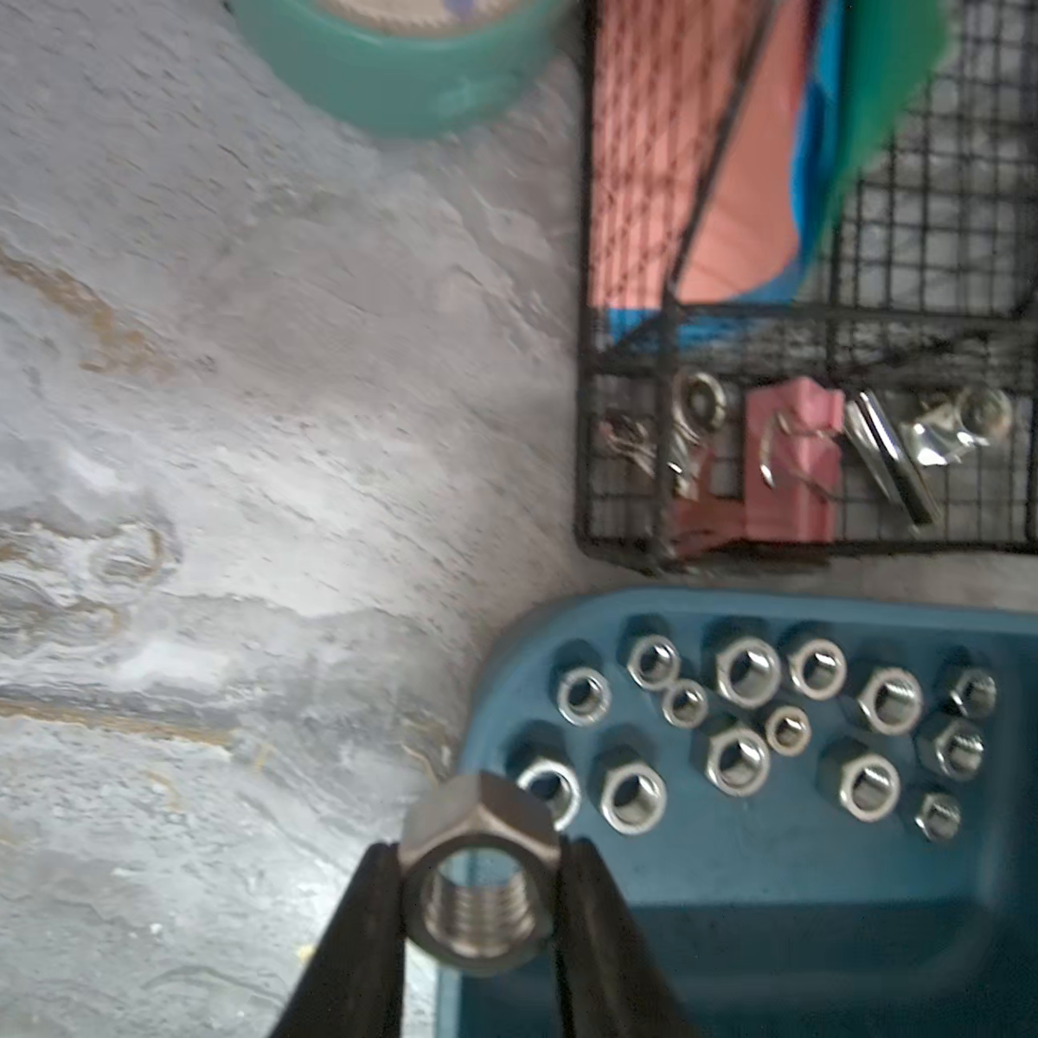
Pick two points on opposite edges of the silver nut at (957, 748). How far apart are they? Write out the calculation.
True size ≈ 2.7 cm
Edge pixels: (916, 738), (984, 755)
Apparent size = √((984 - 916)² + (755 - 738)²) = 70 px
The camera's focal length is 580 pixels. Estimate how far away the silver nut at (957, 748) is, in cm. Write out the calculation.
Depth = focal length · true size / apparent size = 580 · 2.7 / 70 = 22.4 cm
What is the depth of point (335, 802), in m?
0.20
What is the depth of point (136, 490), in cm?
18.8
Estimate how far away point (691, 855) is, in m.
0.22
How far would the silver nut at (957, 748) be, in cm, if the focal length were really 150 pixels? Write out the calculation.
Depth = focal length · true size / apparent size = 150 · 2.7 / 70 = 5.8 cm
